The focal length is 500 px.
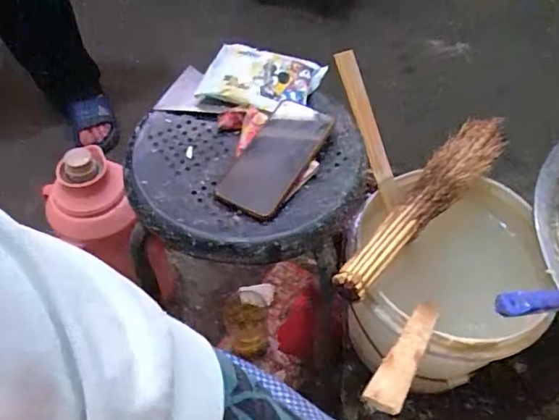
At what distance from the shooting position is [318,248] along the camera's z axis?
561 mm

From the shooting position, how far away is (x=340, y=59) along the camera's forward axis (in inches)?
24.77

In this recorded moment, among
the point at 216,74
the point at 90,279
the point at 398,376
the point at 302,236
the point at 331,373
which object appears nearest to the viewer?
the point at 90,279

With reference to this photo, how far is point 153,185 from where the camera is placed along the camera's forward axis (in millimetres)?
584

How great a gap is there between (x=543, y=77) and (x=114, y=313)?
6.056ft

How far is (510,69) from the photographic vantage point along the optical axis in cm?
171.0

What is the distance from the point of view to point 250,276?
103.3 cm

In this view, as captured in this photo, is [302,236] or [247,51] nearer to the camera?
[302,236]

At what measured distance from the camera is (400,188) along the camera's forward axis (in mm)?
700

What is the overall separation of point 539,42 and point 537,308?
1485 millimetres

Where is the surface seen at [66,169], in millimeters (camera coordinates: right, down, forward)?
(-313, -60, 731)

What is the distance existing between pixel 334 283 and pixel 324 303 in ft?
0.76

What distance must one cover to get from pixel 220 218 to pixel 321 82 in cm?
24.2

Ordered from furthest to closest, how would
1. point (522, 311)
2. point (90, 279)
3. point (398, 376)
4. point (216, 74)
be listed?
point (216, 74), point (522, 311), point (398, 376), point (90, 279)

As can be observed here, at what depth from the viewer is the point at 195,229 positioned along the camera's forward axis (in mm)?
551

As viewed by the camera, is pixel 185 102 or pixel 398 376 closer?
pixel 398 376

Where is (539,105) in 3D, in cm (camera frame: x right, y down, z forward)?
(89.9, -36.2, 172.5)

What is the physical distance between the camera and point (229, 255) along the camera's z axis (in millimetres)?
532

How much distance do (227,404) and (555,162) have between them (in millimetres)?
643

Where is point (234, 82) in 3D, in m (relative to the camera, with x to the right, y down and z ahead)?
(-0.058, -0.165, 0.647)

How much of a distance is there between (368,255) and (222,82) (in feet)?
0.96

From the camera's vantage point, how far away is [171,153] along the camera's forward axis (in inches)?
24.70

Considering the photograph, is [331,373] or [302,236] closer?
[302,236]
